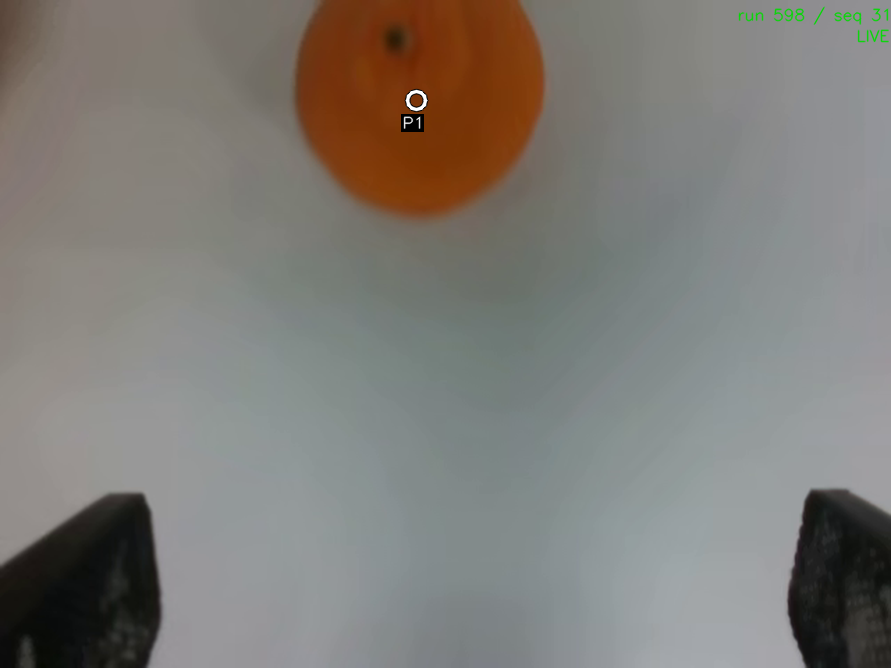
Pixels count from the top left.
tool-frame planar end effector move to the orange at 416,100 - left: 0.012 m / up: 0.056 m
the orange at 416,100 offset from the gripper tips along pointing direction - 0.208 m
